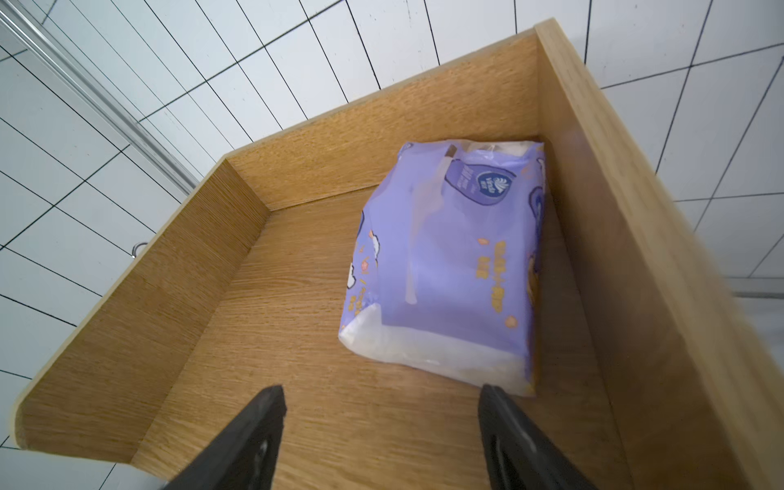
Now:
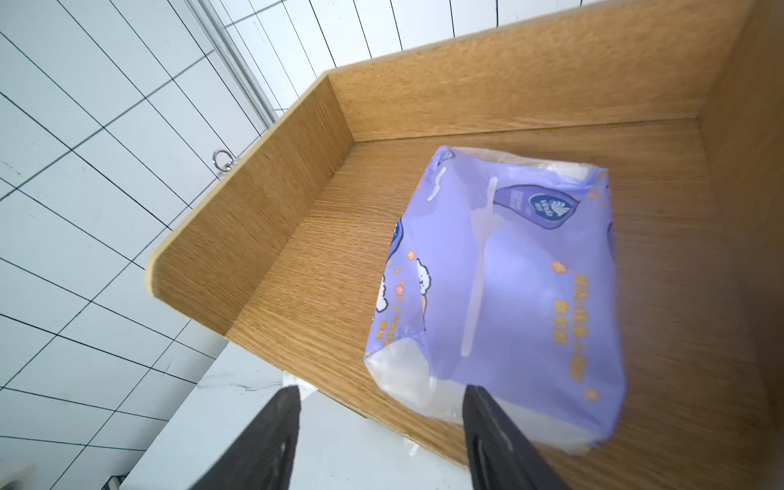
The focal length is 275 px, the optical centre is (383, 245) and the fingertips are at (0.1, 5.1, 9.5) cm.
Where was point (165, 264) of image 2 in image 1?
[35, 406]
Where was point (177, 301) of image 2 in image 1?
[55, 445]
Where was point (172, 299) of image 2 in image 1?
[48, 444]
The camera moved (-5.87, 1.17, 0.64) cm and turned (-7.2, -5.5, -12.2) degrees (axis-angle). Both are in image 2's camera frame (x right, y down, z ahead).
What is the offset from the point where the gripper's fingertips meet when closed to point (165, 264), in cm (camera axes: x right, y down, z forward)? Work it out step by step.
Match in image 1: (35, 406)
Lens distortion: small
Corrected for the turn = (35, 406) rotated by (7.2, 5.5, 12.2) degrees = (91, 287)
Parallax in x = 91 - 165 = -74 px
Pixels from centre = 91 - 383 = -292 px
Depth = (focal length · move right - pixels from centre · move ahead) / parallax = (275 · (-5.87) - (-292) · 0.64) / (-74) = (-1614.25 - (-186.88)) / (-74) = -1427.37 / (-74) = 19.3 cm
Right of the camera = (x - centre x) · depth / focal length = (165 - 383) · 19.3 / 275 = -15.3 cm
Down from the camera = (y - centre y) · depth / focal length = (264 - 245) · 19.3 / 275 = 1.3 cm
From the fingertips = (right, down, depth) - fingertips = (-15.3, 1.3, 19.3) - (0.1, 5.1, 9.5) = (-15.4, -3.8, 9.8) cm
Between the fingers? no
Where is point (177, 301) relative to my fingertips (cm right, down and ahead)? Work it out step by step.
Match in image 1: (55, 445)
Lens distortion: small
Corrected for the turn = (55, 445) rotated by (7.2, 5.5, 12.2) degrees = (104, 322)
Parallax in x = 104 - 177 = -73 px
Pixels from centre = 104 - 383 = -279 px
Depth = (focal length · move right - pixels from centre · move ahead) / parallax = (275 · (-5.87) - (-279) · 0.64) / (-73) = (-1614.25 - (-178.56)) / (-73) = -1435.69 / (-73) = 19.7 cm
Right of the camera ≈ -14.9 cm
Down from the camera ≈ 3.8 cm
From the fingertips = (right, down, depth) - fingertips = (-14.9, 3.8, 19.7) - (0.1, 5.1, 9.5) = (-15.0, -1.3, 10.2) cm
Between the fingers? no
